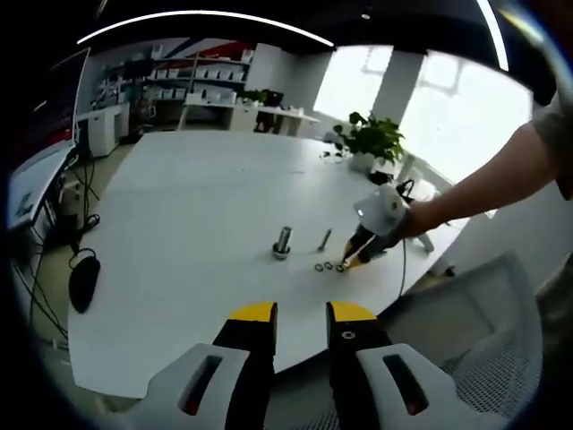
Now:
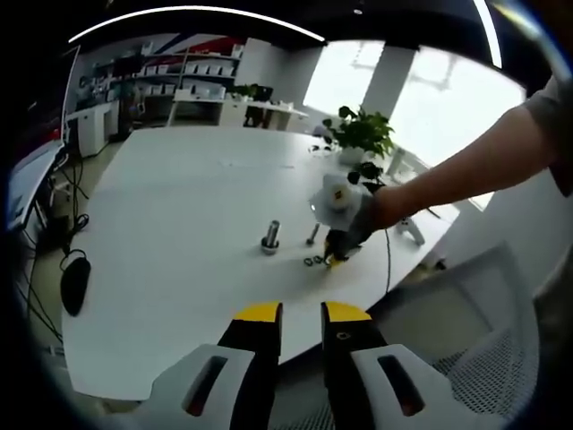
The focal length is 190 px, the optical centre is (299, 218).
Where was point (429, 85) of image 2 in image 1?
[438, 90]
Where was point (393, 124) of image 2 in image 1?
[403, 130]
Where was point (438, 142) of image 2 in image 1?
[447, 148]
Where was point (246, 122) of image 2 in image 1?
[257, 127]
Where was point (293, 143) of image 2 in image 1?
[304, 149]
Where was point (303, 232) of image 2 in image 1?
[315, 238]
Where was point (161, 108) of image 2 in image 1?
[172, 112]
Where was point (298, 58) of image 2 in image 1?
[308, 63]
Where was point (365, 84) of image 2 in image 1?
[375, 90]
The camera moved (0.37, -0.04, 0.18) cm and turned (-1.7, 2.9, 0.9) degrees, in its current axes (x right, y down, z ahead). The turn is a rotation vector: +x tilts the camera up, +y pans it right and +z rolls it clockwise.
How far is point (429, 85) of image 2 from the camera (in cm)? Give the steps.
Match in image 1: (438, 90)
Lens distortion: too large to triangulate
Depth: about 176.9 cm
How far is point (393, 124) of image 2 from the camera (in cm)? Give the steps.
Match in image 1: (403, 130)
Lens distortion: too large to triangulate
Depth: about 243.7 cm
